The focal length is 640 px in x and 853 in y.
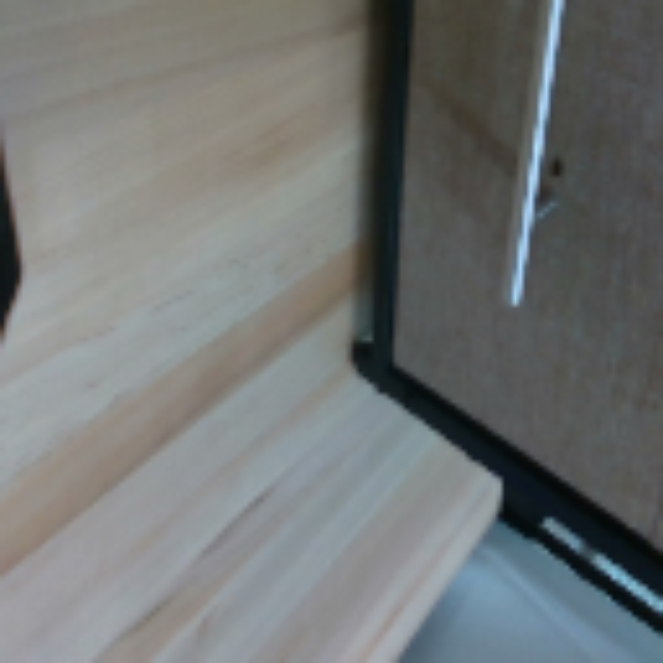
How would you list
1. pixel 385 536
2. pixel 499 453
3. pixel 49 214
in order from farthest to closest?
pixel 385 536, pixel 499 453, pixel 49 214

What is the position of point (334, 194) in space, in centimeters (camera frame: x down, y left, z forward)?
(-7.0, -0.1, 44.1)

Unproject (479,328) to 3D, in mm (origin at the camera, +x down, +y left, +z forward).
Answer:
(0, -92, 400)

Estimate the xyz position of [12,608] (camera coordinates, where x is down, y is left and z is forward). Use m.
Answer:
(0.108, 0.165, 0.334)

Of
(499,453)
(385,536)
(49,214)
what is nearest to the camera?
(49,214)

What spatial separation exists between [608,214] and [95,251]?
0.26m

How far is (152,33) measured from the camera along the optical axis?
1.046 ft

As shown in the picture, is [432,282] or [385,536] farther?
[385,536]

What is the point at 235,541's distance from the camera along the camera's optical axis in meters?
0.46

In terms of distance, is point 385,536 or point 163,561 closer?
point 163,561

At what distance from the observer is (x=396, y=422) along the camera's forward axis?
1.878ft

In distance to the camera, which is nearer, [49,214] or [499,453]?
[49,214]

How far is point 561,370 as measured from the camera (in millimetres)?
368

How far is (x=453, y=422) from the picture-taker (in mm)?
431

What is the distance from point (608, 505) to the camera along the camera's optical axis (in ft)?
1.21

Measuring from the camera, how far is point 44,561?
34.2 cm

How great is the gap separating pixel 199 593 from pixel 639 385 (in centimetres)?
29.4

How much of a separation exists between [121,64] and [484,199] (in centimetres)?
20.4

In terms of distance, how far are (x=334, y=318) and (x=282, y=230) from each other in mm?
81

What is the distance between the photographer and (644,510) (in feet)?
1.17

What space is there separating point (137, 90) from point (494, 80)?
18.7 cm

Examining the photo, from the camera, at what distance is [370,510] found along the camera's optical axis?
58.1cm

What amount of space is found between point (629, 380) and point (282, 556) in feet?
0.91
